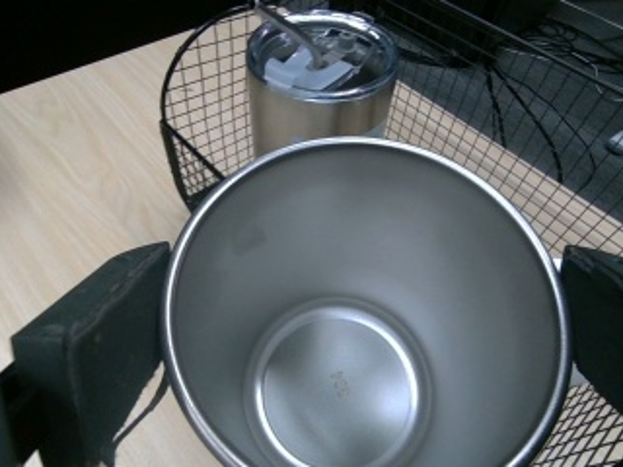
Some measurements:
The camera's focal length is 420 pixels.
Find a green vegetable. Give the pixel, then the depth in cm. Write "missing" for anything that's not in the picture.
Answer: missing
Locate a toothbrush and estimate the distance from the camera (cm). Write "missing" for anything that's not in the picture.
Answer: missing
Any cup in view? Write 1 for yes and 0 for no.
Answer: 1
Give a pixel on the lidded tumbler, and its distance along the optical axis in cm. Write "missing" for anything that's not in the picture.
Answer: (322, 82), 23cm
